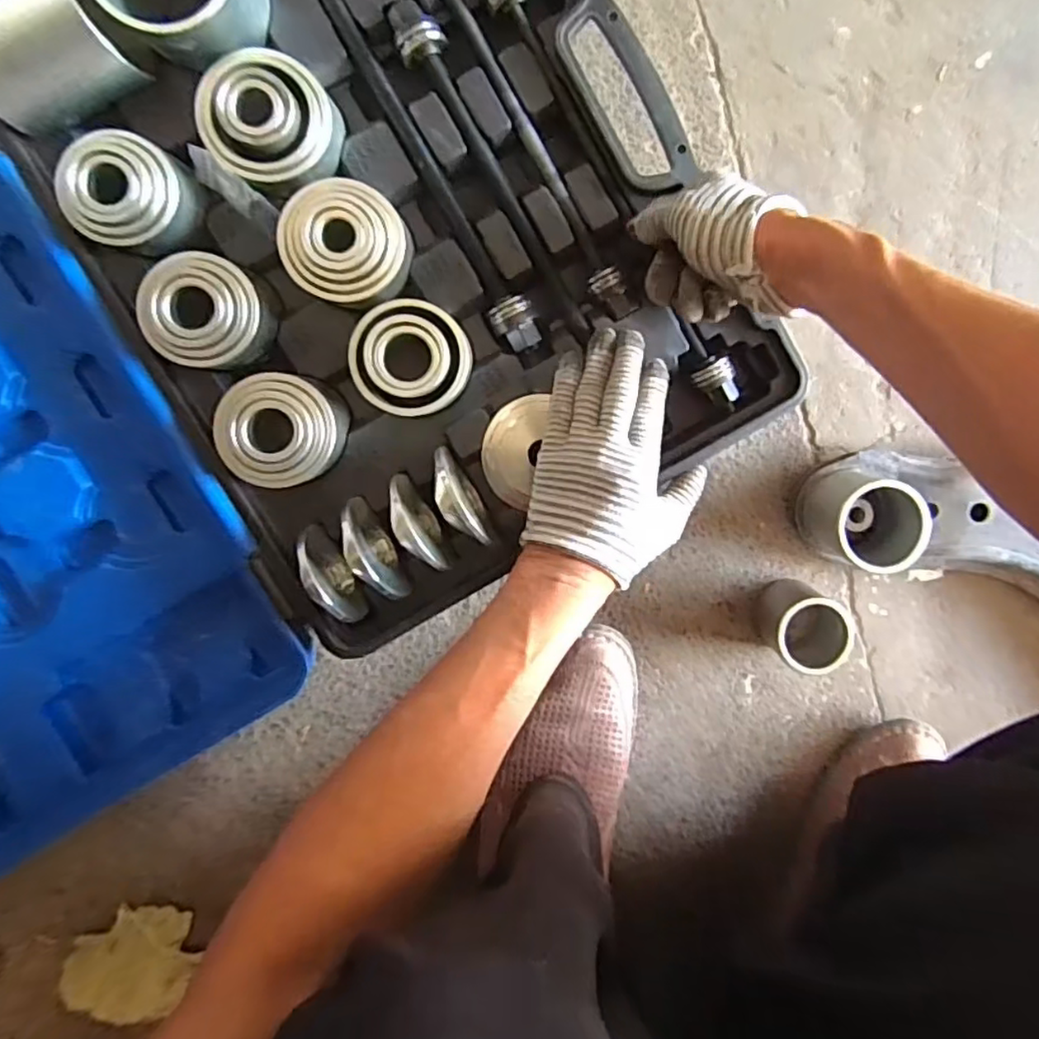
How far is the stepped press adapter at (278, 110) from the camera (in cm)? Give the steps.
Edges: (194, 121), (344, 122)
Real span ≈ 9.7 cm
Span in pixels = √((344 - 194)² + (122 - 121)²) = 150 px
Focal length ≈ 650 px
Depth = focal length × real span / span in pixels = 650 × 9.7 / 150 = 42.0 cm
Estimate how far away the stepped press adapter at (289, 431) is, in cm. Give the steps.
Edges: (211, 430), (349, 430)
Real span ≈ 9.2 cm
Span in pixels = 349 - 211 = 138 px
Depth = focal length × real span / span in pixels = 650 × 9.2 / 138 = 43.3 cm
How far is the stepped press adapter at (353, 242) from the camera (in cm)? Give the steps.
Edges: (276, 242), (413, 242)
Real span ≈ 9.1 cm
Span in pixels = 413 - 276 = 137 px
Depth = focal length × real span / span in pixels = 650 × 9.1 / 137 = 43.2 cm
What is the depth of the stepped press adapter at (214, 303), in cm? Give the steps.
Edges: (135, 312), (273, 312)
Real span ≈ 9.2 cm
Span in pixels = 273 - 135 = 138 px
Depth = focal length × real span / span in pixels = 650 × 9.2 / 138 = 43.3 cm
